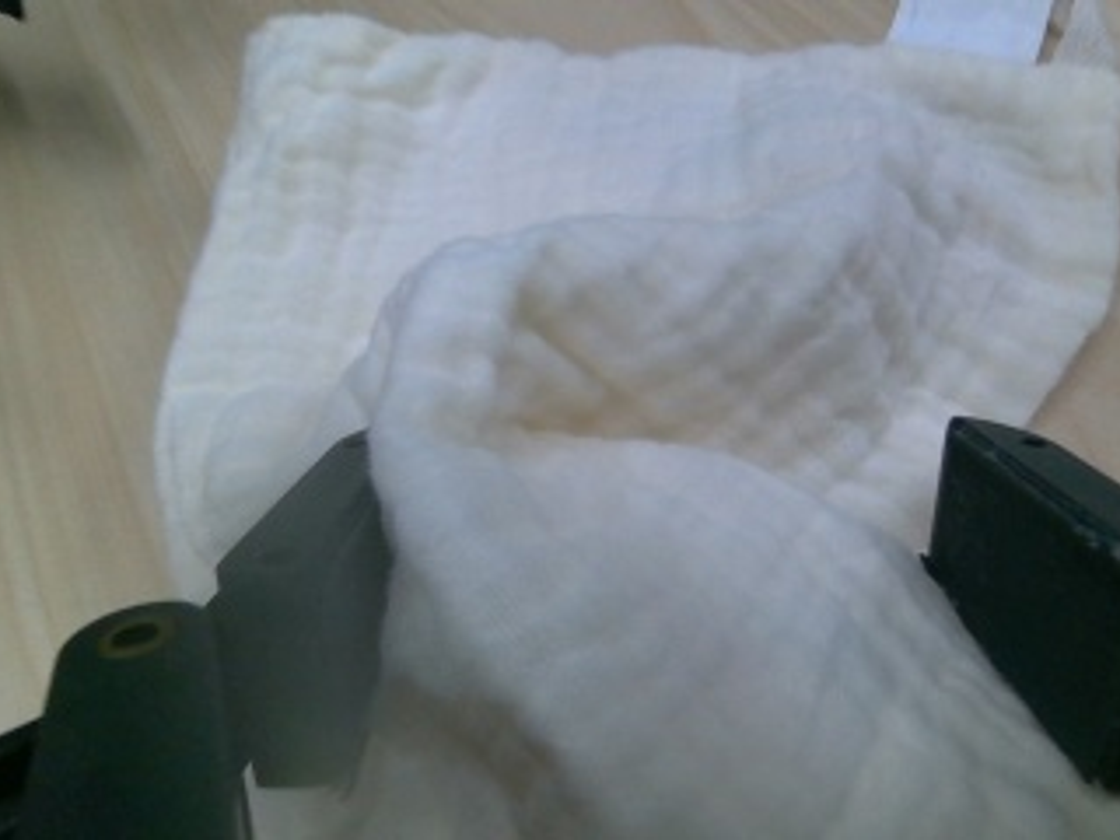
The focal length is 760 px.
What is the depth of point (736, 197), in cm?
11.5
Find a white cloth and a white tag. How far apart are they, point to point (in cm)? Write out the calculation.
White cloth: pixel (736, 260), depth ≈ 9.7 cm
White tag: pixel (1006, 33), depth ≈ 14.9 cm
Difference across the image ≈ 8.4 cm
Depth difference = 14.9 - 9.7 = 5.2 cm
Total distance = √(difference across the image² + depth difference²) = √(8.4² + 5.2²) = 9.9 cm
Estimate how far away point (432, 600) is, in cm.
7.7
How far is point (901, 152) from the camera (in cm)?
11.0
